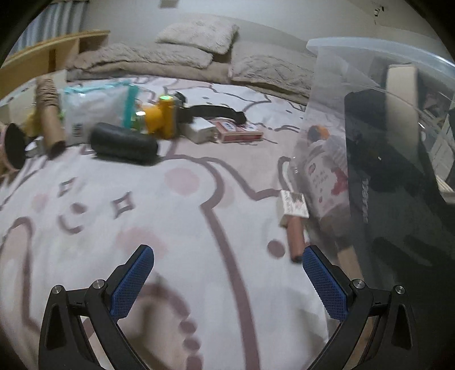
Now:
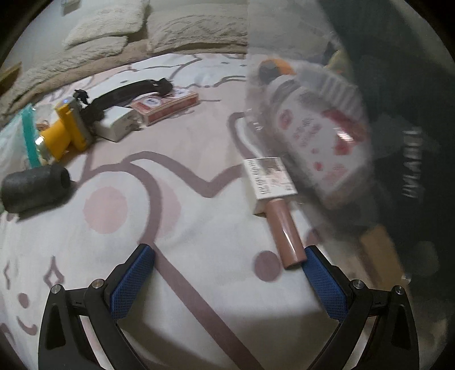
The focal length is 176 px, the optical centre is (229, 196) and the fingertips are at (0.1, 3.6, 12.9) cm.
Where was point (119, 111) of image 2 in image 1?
[204, 123]
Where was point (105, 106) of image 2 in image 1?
[195, 114]
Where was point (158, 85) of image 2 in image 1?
[236, 115]
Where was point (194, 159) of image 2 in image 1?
[250, 176]
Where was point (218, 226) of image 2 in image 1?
[255, 217]
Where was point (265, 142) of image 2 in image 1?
[297, 182]
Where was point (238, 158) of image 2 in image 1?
[278, 186]
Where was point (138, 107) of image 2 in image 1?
[218, 126]
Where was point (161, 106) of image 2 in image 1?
[235, 132]
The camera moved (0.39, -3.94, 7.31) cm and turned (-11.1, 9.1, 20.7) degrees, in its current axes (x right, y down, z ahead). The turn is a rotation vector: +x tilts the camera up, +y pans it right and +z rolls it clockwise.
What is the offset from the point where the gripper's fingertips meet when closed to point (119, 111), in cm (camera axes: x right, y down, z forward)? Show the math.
Same point in image 1: (204, 123)
Lens distortion: too large to triangulate
Depth ≈ 17.0 cm
Right of the camera ≈ -13.8 cm
Down from the camera ≈ -10.7 cm
From the fingertips = (right, down, depth) - fingertips = (-13.8, -10.7, 17.0) - (0.1, 3.6, 12.9) = (-13.9, -14.3, 4.1) cm
Between the fingers? no
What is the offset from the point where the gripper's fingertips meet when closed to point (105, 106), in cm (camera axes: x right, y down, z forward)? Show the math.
Same point in image 1: (195, 114)
Lens distortion: too large to triangulate
Depth ≈ 16.2 cm
Right of the camera ≈ -16.0 cm
Down from the camera ≈ -11.5 cm
From the fingertips = (right, down, depth) - fingertips = (-16.0, -11.5, 16.2) - (0.1, 3.6, 12.9) = (-16.1, -15.1, 3.3) cm
Between the fingers? no
